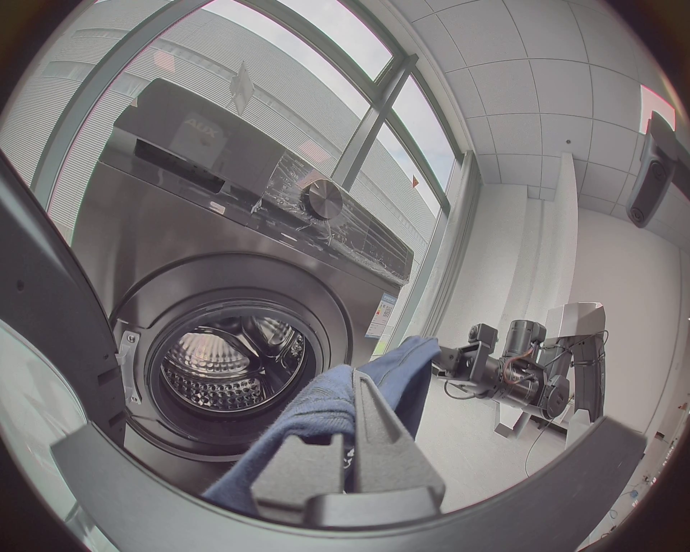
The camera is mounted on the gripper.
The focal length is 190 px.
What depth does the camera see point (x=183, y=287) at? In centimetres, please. 18.7 cm
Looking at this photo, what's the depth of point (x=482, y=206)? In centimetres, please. 204.7 cm
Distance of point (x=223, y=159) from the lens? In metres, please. 0.170 m
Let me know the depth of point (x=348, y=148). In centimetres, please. 107.3 cm
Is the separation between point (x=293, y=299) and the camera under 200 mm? no
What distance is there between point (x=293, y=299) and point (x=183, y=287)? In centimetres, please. 16.0 cm
